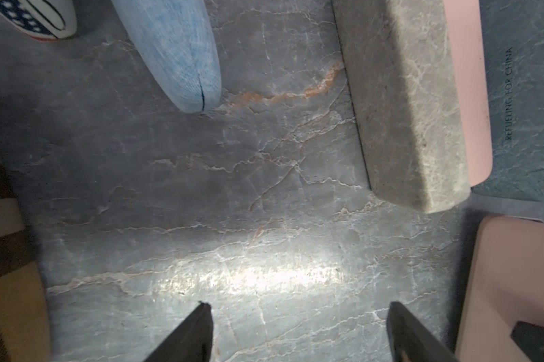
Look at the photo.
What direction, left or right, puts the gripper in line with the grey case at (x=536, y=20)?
Pretty sure it's right.

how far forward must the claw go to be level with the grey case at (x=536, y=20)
Still 13.5 cm.

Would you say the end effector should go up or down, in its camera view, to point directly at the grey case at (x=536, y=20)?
Up, in its own frame.

